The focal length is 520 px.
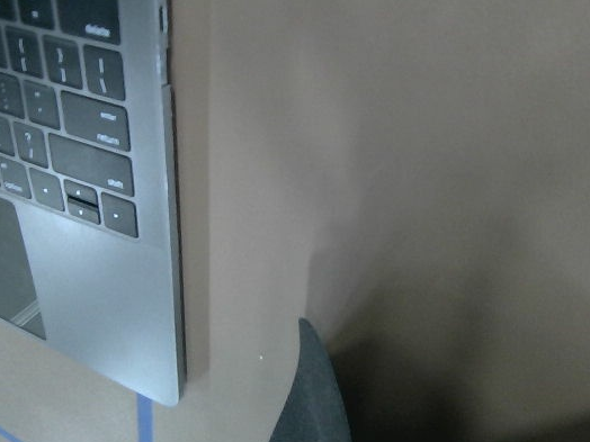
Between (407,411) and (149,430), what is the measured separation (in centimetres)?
15.8

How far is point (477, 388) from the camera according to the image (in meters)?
0.174

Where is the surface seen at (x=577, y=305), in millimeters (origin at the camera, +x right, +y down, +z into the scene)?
(80, 24, 146)

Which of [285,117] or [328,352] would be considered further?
[328,352]

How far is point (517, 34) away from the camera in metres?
0.122

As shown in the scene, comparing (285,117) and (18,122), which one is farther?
(18,122)

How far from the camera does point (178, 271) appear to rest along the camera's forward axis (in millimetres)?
210

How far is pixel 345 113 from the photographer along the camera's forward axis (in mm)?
151

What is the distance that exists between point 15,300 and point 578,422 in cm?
26.1

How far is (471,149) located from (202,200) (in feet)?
0.323

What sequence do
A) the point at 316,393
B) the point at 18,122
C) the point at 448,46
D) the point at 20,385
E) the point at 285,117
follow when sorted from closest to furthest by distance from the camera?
the point at 448,46 → the point at 285,117 → the point at 316,393 → the point at 18,122 → the point at 20,385

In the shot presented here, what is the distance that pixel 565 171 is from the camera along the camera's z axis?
13.1cm

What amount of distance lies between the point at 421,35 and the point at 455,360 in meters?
0.105

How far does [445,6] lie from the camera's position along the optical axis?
0.126 metres

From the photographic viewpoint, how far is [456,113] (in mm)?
137

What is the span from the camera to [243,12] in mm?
151

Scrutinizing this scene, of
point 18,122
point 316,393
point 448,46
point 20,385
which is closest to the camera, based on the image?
point 448,46

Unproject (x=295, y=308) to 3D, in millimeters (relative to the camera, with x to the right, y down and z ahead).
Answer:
(0, 33, 195)

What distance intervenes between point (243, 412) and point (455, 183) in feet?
0.499

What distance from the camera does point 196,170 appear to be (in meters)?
0.187

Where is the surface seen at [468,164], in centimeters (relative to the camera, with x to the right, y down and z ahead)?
(4.8, -1.5, 14.2)

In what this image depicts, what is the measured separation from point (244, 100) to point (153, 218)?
0.202 feet

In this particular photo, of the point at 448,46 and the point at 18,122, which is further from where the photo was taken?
the point at 18,122
